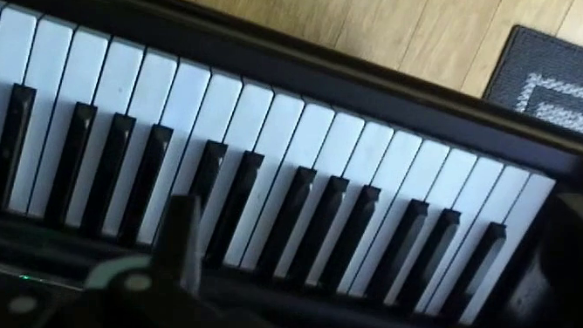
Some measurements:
<question>Tell me how far into the scene the spot at x=301, y=56 sits, measured from the camera.
Options: 883 mm | 474 mm | 1646 mm</question>
<answer>474 mm</answer>
<question>Need depth of the spot at x=524, y=84 from the camera.
Options: 876 mm | 1801 mm | 1256 mm | 2582 mm</question>
<answer>1256 mm</answer>
<question>How much distance lies between the spot at x=349, y=24 and the spot at x=97, y=17, point to point?
Options: 783 mm | 1472 mm</question>
<answer>783 mm</answer>
<question>If I'm looking through this camera, how far away is the spot at x=349, y=24?
Options: 1162 mm | 607 mm</question>
<answer>1162 mm</answer>
<question>Depth-wise, how much farther is the spot at x=576, y=40 than the spot at x=210, y=117?
Options: 795 mm | 546 mm</question>
<answer>795 mm</answer>
<question>please estimate depth for the spot at x=120, y=157
Options: 440 mm | 1672 mm | 858 mm | 3260 mm</question>
<answer>440 mm</answer>
<question>How far is the spot at x=210, y=117 from the spot at x=301, y=56?
Options: 134 mm | 84 mm</question>
<answer>84 mm</answer>
<question>What distance is the spot at x=97, y=17 from the camera at?
Options: 780 mm | 432 mm | 2547 mm | 1410 mm</question>
<answer>432 mm</answer>
